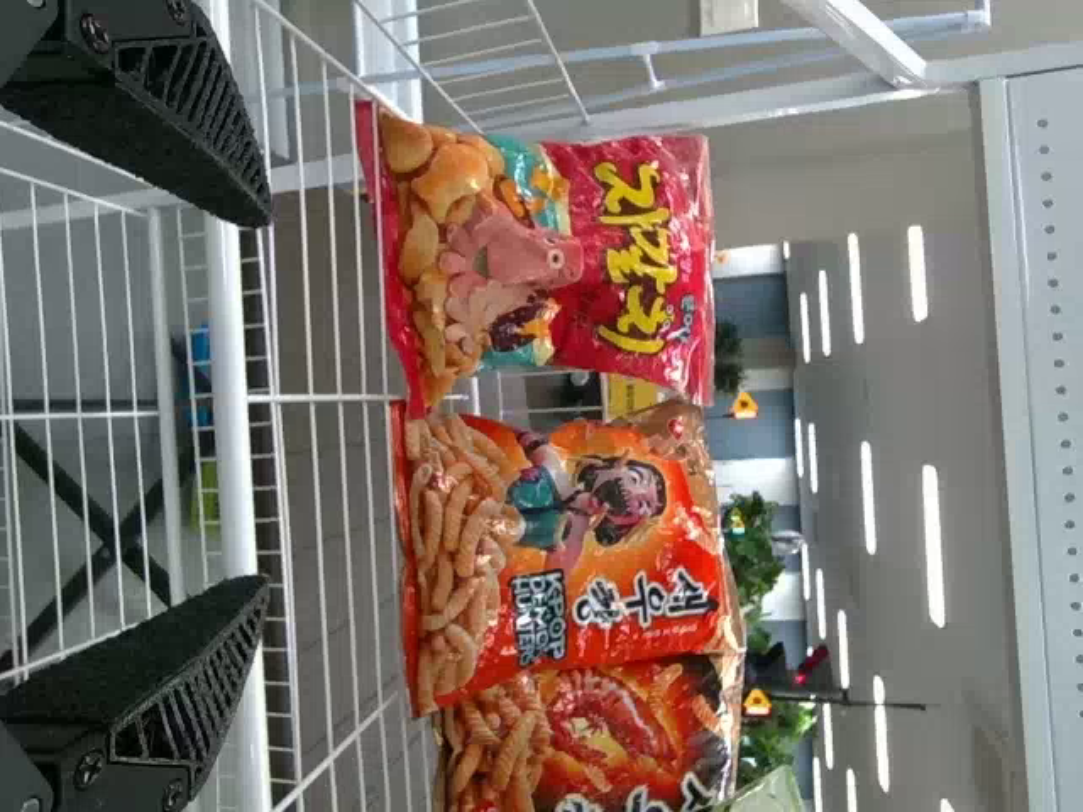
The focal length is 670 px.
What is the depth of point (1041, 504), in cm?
39.8
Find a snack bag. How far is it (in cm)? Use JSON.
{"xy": [532, 254], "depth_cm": 36.1}
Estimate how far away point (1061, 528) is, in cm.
39.6
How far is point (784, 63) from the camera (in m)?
1.303
